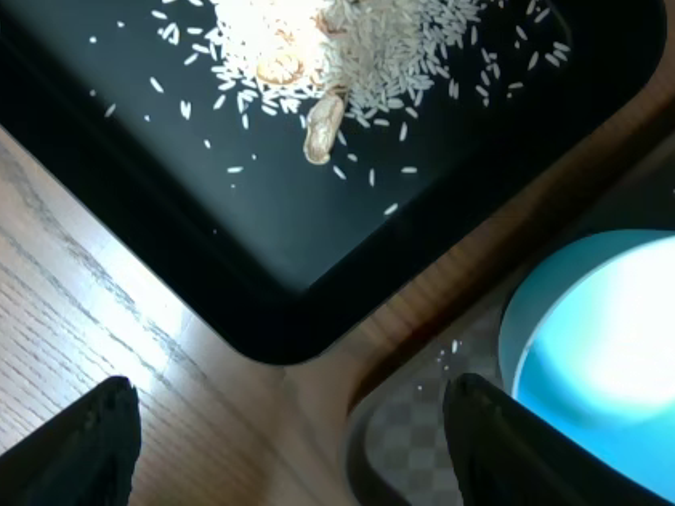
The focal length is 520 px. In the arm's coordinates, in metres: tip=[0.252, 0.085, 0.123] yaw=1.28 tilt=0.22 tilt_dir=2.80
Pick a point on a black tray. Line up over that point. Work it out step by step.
Black tray: pixel (281, 255)
Going straight down, the gripper lands at: (282, 226)
Offset right in the image ≈ 0.001 m
Offset up in the image ≈ -0.012 m
Image right, in the arm's axes = (cos(yaw), sin(yaw)) = (cos(1.28), sin(1.28)) = (0.287, 0.958)
Image up, in the arm's axes = (-sin(yaw), cos(yaw)) = (-0.958, 0.287)
Move = offset right × image right + offset up × image up = 0.001 × (0.287, 0.958) + (-0.012) × (-0.958, 0.287) = (0.012, -0.002) m
Target = tip + move = (0.252, 0.085) + (0.012, -0.002) = (0.264, 0.083) m
Distance to move = √(0.012² + (-0.002)²) = 0.012 m
Lined up before moving (within 0.02 m)? 0.012 < 0.02, so yes
